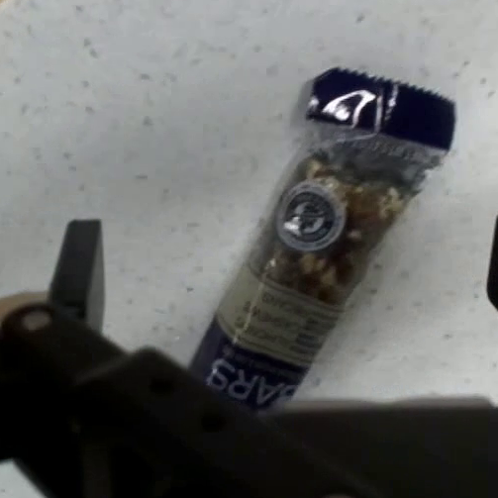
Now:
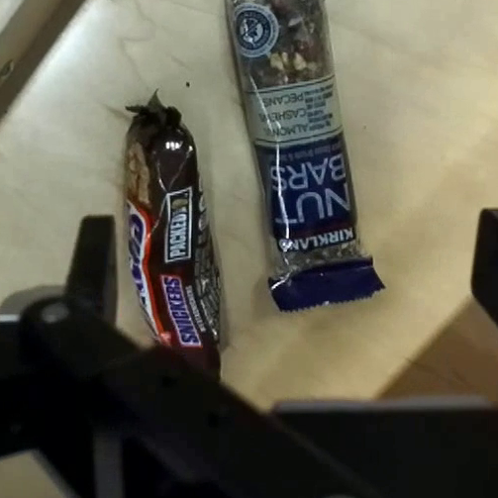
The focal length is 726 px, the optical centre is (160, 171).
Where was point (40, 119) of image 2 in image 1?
out of view
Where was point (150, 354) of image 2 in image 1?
on the gripper
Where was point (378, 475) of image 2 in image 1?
on the gripper
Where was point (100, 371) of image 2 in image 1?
on the gripper
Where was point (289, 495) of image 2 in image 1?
on the gripper
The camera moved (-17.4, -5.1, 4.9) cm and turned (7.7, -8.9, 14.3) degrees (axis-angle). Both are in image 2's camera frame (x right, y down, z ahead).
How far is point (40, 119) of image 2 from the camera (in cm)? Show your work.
In image 1: out of view, so can't triangulate
Depth by eye ≈ 30.4 cm
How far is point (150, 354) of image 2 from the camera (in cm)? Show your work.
In image 1: it moves with the camera, so can't triangulate
Depth by eye ≈ 9.9 cm
